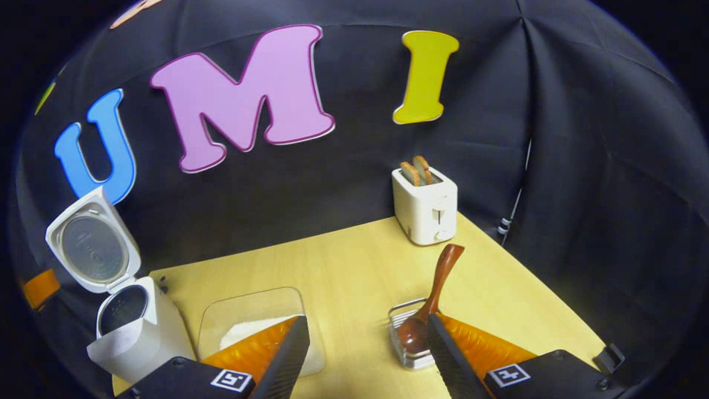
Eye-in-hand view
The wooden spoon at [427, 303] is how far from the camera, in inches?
Somewhere near 12.0 in.
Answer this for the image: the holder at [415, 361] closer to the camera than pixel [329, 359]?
yes
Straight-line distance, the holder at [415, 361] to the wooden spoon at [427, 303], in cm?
Roughly 10.3 cm in a straight line.
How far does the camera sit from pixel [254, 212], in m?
Close to 0.602 m.
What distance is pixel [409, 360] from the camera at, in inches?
Roughly 10.4 in from the viewpoint.
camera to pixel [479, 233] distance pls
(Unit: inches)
Close to 23.6 in.
